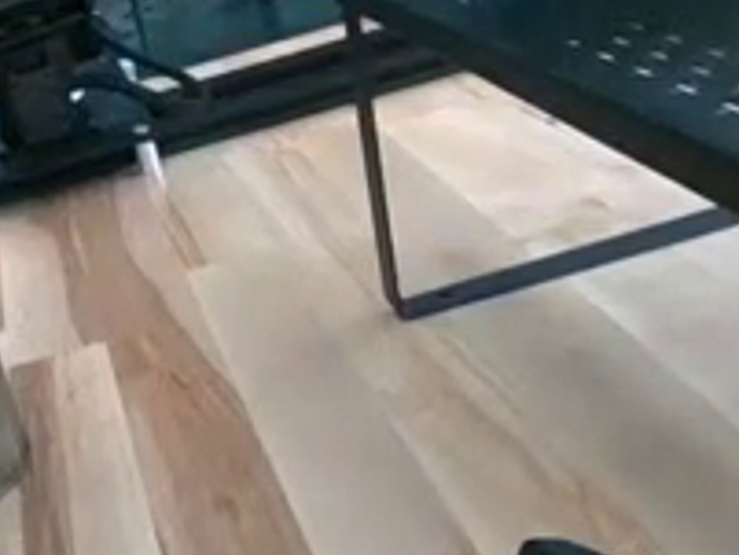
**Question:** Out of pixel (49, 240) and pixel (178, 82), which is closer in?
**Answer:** Pixel (49, 240).

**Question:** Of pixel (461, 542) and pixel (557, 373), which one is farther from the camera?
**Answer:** Pixel (557, 373).

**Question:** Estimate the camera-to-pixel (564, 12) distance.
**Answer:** 32.7cm.

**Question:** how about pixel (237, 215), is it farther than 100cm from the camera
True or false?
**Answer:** False.

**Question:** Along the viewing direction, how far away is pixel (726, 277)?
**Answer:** 47.8cm.

